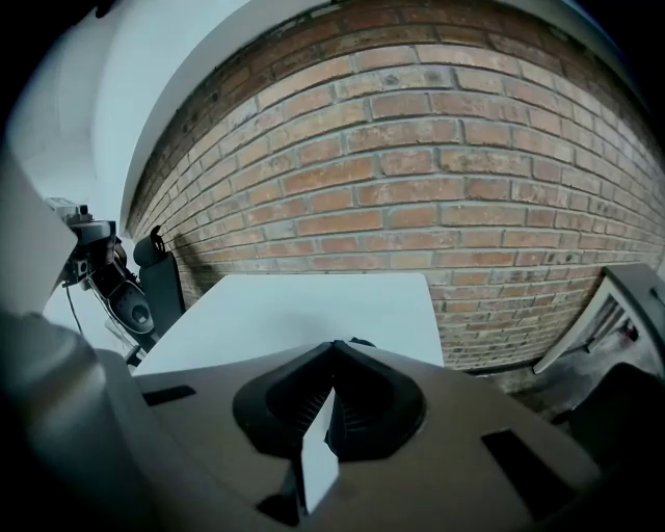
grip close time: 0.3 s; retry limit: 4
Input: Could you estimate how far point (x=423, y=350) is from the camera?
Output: Point (x=423, y=350) sits about 231 millimeters away.
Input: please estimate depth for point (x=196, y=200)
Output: I'd say 482 millimeters.
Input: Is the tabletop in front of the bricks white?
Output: Yes, it is white
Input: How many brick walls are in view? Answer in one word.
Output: One
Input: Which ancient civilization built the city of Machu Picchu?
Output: The Inca civilization built Machu Picchu.
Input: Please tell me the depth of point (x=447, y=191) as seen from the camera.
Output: Approximately 276 millimeters.
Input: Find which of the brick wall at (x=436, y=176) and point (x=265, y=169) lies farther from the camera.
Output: Point (x=265, y=169) is the farther one.
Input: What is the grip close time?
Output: 0.3 s
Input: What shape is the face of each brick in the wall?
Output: Rectangular
